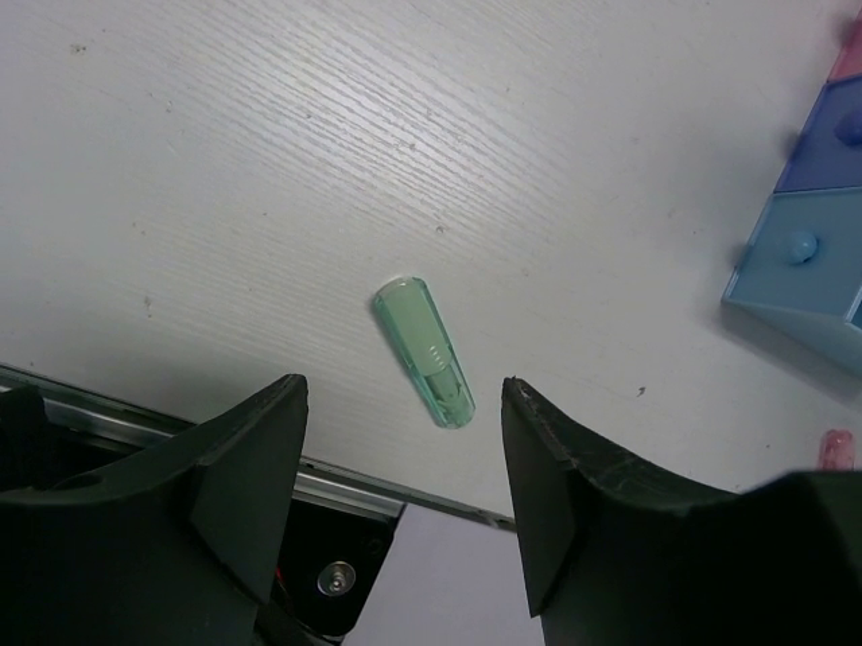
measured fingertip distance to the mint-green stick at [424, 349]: 11.8 centimeters
